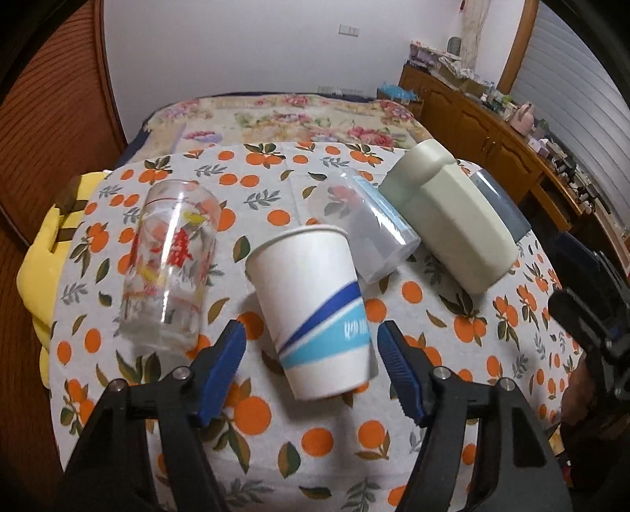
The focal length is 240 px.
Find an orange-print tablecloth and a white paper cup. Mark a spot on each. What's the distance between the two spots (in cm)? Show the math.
Orange-print tablecloth: at (299, 453), depth ≈ 11.9 cm
White paper cup: at (315, 307), depth ≈ 11.6 cm
Difference in the image plane ≈ 10.1 cm
Depth difference = 11.9 - 11.6 = 0.3 cm
Distance = √(difference in the image plane² + depth difference²) = √(10.1² + 0.3²) = 10.1 cm
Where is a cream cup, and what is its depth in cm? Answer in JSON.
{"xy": [448, 221], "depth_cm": 17.4}
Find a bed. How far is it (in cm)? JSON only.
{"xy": [276, 118], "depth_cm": 88.2}
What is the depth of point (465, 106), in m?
1.151
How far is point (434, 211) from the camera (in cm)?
18.0
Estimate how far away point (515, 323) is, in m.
0.197
